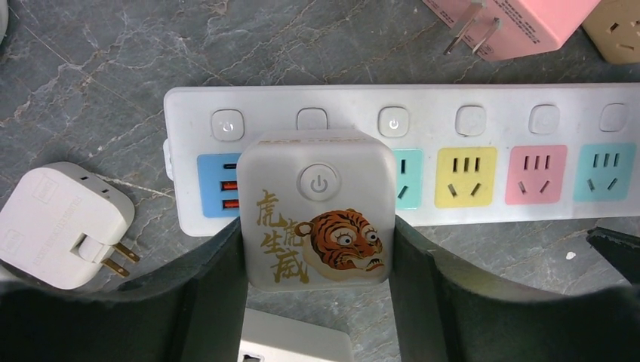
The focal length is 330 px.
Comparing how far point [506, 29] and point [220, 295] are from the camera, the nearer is point [220, 295].
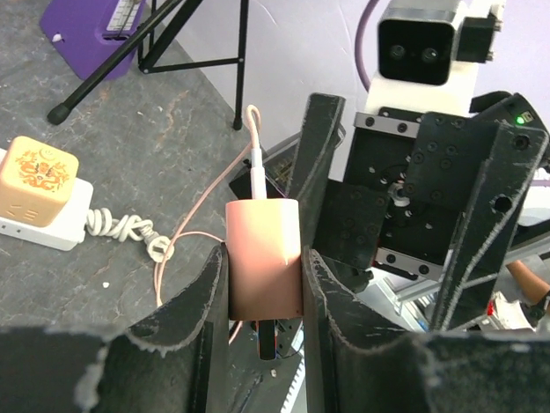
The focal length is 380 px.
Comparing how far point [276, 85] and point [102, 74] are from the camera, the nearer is point [102, 74].
